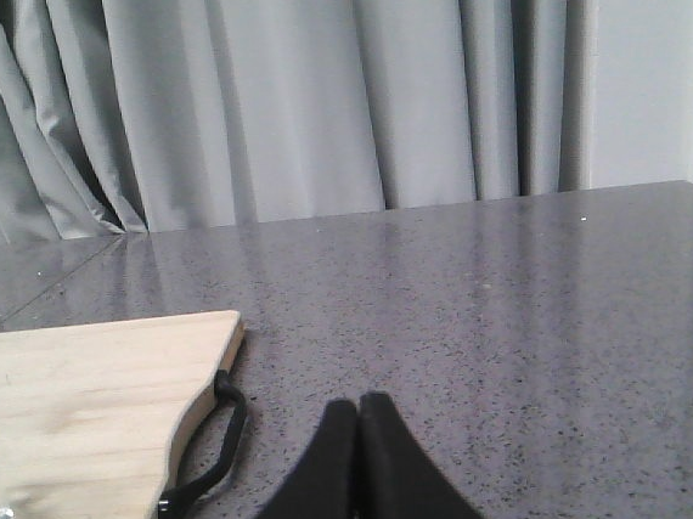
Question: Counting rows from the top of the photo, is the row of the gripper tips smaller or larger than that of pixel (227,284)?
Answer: larger

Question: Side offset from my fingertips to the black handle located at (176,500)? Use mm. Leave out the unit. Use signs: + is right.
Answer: -73

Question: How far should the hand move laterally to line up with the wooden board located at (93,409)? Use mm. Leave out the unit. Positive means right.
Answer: -135

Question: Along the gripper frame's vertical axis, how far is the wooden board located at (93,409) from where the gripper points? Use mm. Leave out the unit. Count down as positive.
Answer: 99

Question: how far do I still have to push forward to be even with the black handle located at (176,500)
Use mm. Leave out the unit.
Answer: 96

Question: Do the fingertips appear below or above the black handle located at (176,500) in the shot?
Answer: above

